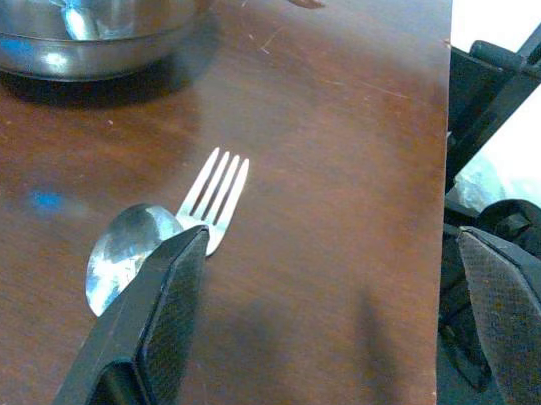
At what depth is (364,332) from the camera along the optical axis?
0.163 meters

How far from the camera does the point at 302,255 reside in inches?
7.05

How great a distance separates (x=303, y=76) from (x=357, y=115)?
0.151 ft

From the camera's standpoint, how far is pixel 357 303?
0.171m

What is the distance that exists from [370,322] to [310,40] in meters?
0.219

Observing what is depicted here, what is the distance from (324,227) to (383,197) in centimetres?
4.4

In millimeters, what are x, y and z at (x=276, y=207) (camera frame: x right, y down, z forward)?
(3, 2, 192)

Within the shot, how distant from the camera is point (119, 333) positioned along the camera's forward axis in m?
0.073

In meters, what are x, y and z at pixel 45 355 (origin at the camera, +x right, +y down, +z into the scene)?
(-0.070, 0.047, 0.130)

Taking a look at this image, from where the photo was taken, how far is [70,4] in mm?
148

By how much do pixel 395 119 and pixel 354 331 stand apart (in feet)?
0.510

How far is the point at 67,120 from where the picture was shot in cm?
19.3

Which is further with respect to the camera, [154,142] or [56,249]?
[154,142]

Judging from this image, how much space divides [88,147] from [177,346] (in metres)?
0.132

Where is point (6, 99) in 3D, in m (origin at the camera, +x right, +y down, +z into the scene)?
(-0.124, -0.048, 0.193)

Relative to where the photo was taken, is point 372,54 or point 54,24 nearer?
point 54,24

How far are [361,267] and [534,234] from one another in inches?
27.70

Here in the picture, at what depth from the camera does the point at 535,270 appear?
8.4cm

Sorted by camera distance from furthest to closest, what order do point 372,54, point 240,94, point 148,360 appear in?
1. point 372,54
2. point 240,94
3. point 148,360

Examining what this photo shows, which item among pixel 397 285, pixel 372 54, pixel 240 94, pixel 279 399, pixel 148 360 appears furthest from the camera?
pixel 372 54

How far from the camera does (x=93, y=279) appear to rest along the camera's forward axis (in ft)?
0.465

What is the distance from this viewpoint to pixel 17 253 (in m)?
0.149

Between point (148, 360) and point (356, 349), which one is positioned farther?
point (356, 349)
